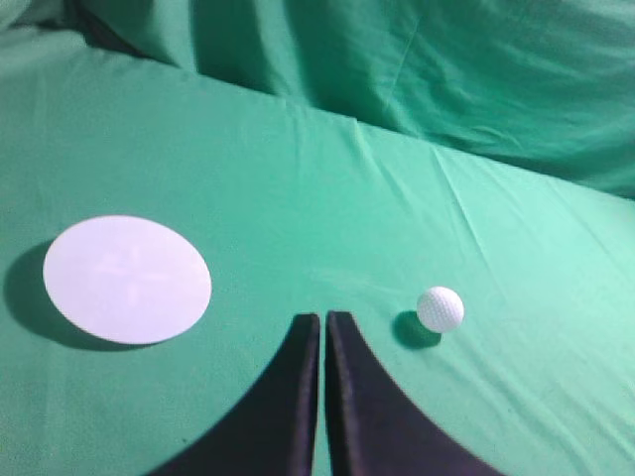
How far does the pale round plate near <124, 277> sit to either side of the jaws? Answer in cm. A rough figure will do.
15 centimeters to the left
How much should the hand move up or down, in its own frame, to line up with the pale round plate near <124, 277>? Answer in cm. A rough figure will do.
9 centimeters down
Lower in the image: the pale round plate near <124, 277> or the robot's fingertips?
The robot's fingertips
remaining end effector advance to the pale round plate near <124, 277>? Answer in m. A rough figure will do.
0.22 meters
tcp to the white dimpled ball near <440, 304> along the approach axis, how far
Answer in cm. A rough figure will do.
26 centimeters
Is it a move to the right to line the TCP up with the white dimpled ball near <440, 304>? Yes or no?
Yes
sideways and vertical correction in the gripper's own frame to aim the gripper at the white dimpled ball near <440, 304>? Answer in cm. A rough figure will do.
10 centimeters to the right, then 14 centimeters down
